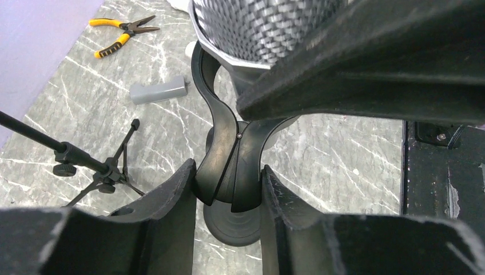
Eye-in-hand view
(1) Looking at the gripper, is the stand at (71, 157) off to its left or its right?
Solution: left
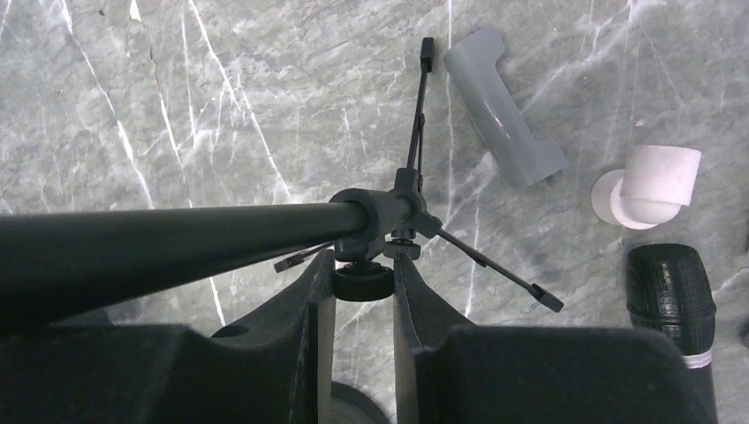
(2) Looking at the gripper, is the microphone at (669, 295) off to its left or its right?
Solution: right
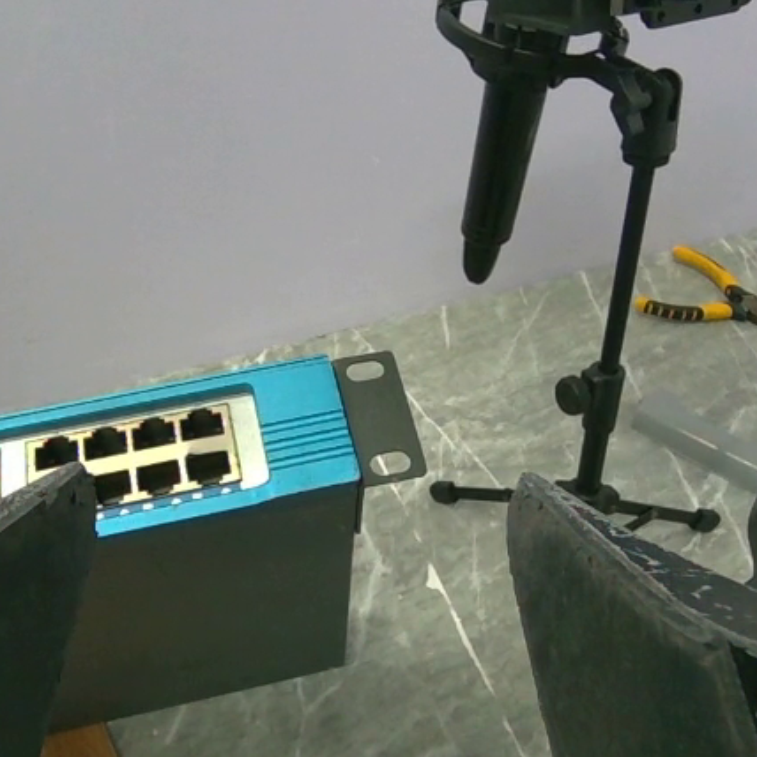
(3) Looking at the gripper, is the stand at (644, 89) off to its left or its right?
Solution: right
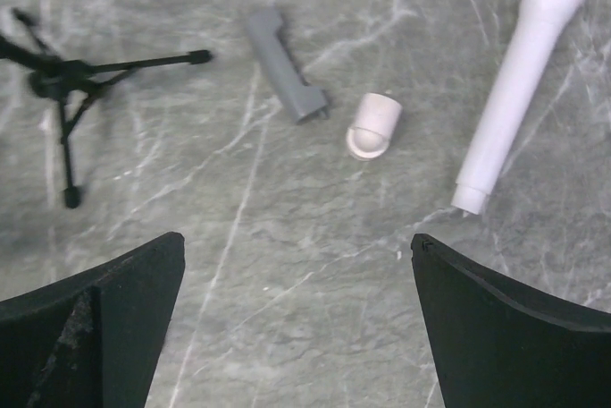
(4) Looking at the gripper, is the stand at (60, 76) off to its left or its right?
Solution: left
